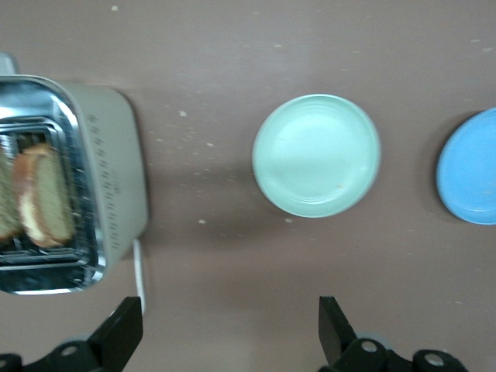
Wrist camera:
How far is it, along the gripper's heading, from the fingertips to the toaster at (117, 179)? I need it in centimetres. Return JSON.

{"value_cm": 23}

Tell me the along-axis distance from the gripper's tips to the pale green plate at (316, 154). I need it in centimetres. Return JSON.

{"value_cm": 34}

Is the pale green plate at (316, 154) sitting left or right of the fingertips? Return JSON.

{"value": "right"}

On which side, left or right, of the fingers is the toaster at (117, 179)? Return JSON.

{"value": "left"}

